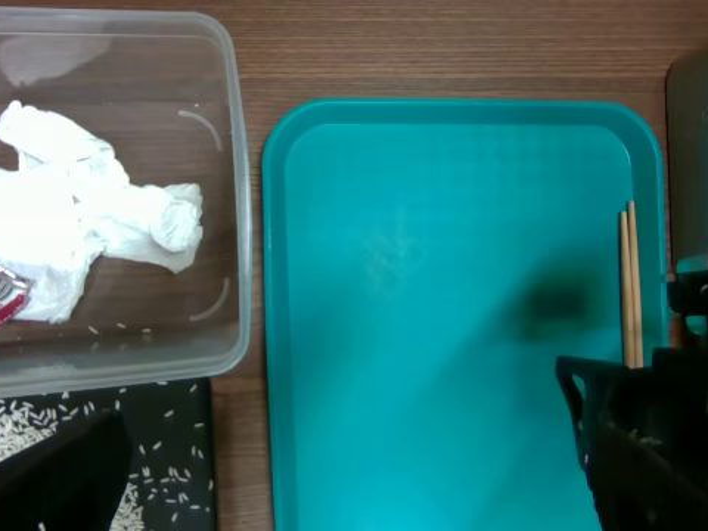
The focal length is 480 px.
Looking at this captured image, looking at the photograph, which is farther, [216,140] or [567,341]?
[567,341]

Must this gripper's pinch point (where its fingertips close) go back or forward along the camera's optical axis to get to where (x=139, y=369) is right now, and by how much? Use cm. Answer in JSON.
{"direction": "forward", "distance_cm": 15.1}

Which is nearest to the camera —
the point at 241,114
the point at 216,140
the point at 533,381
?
the point at 241,114

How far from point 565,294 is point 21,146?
39.3 cm

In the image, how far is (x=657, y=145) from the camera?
0.363m

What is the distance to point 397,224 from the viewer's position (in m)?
0.353

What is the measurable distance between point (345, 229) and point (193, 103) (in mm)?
137

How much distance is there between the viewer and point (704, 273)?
23.3cm

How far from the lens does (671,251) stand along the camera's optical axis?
0.385 meters

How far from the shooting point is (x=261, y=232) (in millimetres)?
337

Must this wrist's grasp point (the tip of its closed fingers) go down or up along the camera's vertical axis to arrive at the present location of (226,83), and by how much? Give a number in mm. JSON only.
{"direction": "up", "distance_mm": 127}

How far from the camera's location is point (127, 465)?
9.7 centimetres

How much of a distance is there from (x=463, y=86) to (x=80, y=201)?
28.1 cm

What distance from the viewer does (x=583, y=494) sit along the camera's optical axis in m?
0.368

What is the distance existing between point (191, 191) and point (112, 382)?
0.134 m

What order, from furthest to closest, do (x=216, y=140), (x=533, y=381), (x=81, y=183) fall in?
(x=533, y=381) > (x=216, y=140) > (x=81, y=183)

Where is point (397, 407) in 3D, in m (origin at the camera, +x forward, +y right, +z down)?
(0.351, 0.032, 0.104)

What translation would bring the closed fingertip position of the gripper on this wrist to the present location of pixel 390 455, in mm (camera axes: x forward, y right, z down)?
(254, 26, 105)

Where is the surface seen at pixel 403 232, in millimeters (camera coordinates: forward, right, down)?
(353, 36, -24)

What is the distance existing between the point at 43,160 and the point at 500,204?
0.315 meters

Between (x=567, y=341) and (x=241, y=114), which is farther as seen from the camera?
(x=567, y=341)

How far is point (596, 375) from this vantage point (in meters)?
0.261

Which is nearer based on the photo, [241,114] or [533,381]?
[241,114]

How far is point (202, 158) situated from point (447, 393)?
0.245m

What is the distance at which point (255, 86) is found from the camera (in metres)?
0.343

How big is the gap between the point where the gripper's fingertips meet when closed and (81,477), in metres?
0.048

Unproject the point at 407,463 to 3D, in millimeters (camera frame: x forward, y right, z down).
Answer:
(351, 40, 146)
